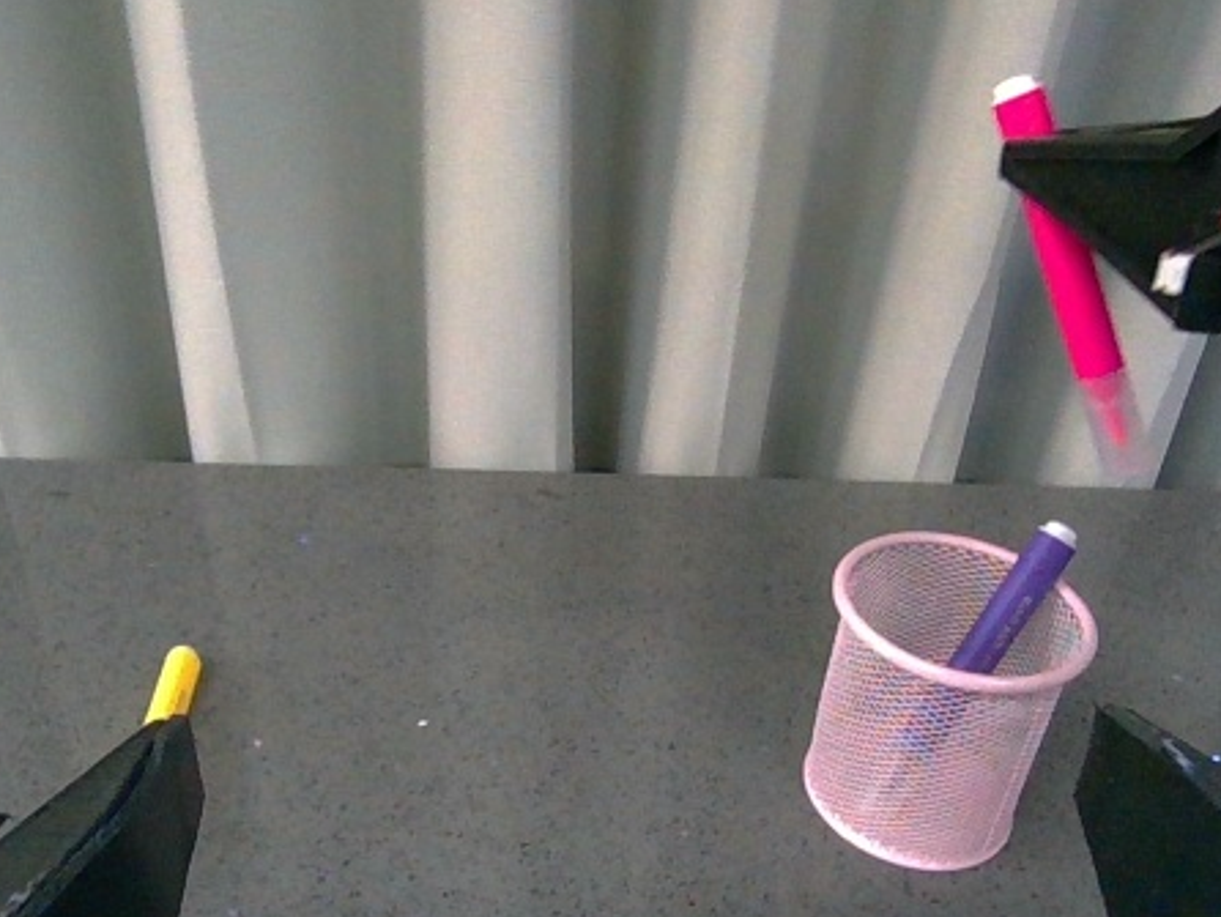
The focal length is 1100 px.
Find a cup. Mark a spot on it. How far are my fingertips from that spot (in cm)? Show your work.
Where the fingertips would meet: pixel (620, 755), depth: about 10.2 cm
Cup: pixel (923, 748), depth: about 37.5 cm
Forward = object depth - fingertip depth = 37.5 - 10.2 = 27.3 cm
Right of the fingertips: about 12.8 cm
Down from the fingertips: about 5.5 cm
Total distance = sqrt(forward^2 + right^2 + down^2) = sqrt(27.3^2 + 12.8^2 + 5.5^2) = 30.6 cm
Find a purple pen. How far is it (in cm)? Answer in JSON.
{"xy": [1038, 565], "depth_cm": 38.4}
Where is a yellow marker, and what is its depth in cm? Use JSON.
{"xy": [176, 685], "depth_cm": 46.8}
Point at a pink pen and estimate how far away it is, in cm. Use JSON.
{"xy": [1022, 105], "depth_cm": 31.3}
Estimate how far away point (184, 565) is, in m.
0.573
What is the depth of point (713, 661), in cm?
51.3
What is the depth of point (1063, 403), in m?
0.670
